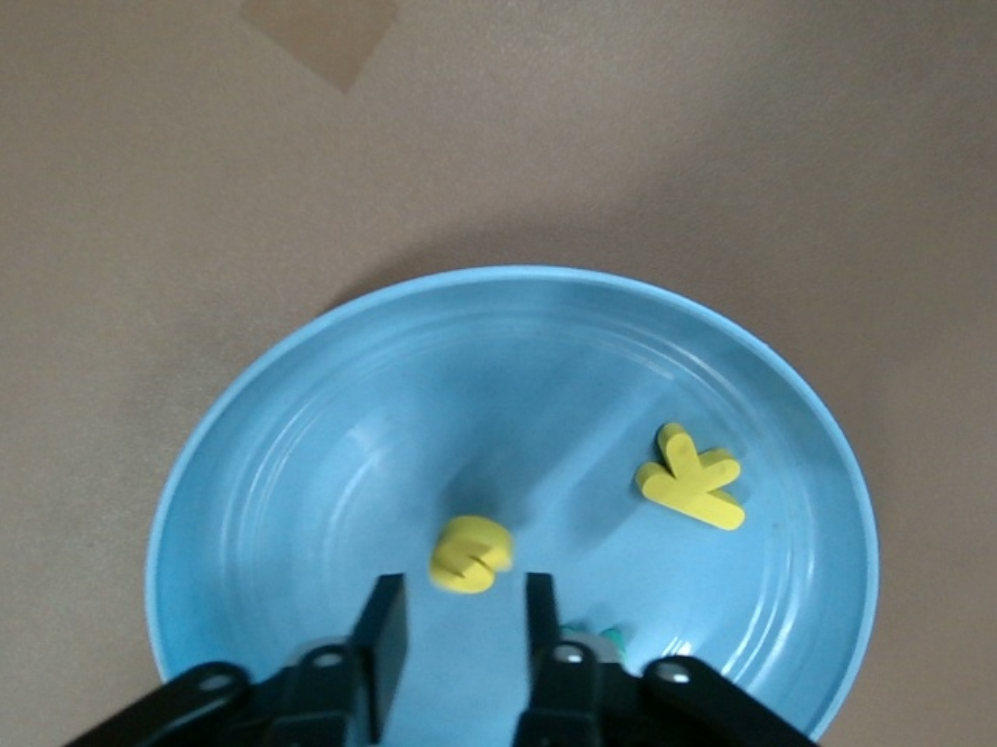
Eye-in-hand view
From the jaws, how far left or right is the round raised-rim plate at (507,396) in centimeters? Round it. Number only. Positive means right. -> +1
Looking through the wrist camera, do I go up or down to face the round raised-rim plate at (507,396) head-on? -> up
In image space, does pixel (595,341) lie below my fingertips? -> no
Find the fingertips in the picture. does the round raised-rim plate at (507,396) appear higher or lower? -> higher
